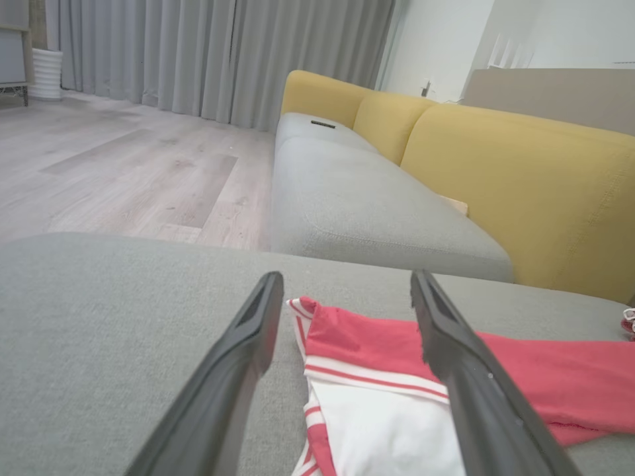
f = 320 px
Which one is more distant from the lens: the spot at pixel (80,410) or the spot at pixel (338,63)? spot at pixel (338,63)
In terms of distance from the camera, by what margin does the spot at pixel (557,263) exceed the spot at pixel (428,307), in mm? 631
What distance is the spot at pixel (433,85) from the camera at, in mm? 2172
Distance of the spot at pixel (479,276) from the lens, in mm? 726
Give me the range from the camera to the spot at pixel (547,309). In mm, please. 447
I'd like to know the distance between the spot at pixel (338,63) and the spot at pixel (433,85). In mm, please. 1648
